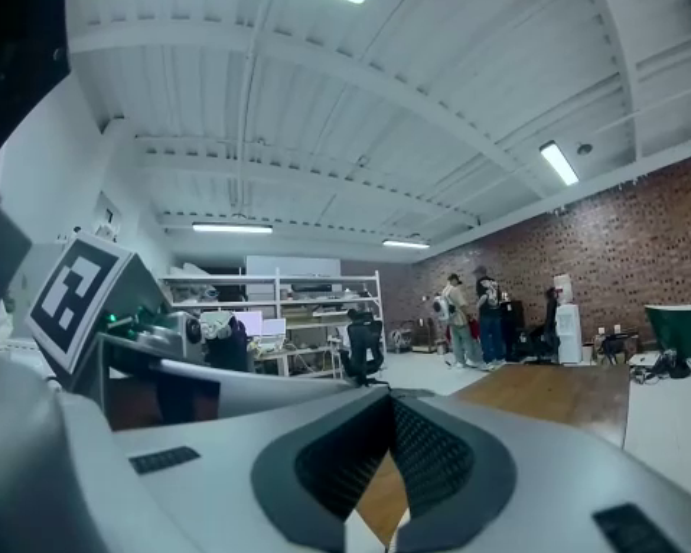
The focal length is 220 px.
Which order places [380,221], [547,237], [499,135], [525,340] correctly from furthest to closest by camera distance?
[380,221]
[547,237]
[525,340]
[499,135]

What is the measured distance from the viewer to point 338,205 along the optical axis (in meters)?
3.59

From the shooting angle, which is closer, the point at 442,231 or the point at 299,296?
the point at 299,296

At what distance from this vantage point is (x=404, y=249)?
5341 mm

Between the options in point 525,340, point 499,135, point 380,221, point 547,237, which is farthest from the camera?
point 380,221

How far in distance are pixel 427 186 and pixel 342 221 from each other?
1.76 meters

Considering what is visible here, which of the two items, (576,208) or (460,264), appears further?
(460,264)

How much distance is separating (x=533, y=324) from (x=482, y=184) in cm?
256.0

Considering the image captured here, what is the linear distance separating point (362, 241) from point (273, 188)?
229.8 cm

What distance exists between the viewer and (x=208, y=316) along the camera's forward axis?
5.664 ft

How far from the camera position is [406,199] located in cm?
325.9

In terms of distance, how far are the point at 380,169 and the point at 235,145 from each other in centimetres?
171.7

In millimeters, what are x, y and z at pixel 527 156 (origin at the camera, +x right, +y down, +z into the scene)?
(2306, -1633, 2021)

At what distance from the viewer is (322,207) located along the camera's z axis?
3.59 metres

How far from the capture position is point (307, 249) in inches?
182.31

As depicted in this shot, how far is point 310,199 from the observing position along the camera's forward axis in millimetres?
3374

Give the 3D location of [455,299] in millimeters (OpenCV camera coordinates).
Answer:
(1666, 357, 3027)

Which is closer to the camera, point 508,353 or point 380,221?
point 508,353

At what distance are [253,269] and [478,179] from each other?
222.42 inches

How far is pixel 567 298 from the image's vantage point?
2.09 meters

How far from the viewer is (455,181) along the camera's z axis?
277.2cm

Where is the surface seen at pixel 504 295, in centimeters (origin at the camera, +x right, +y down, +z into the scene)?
(287.9, 34.3, 329.5)

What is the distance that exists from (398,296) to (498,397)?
575.5 cm
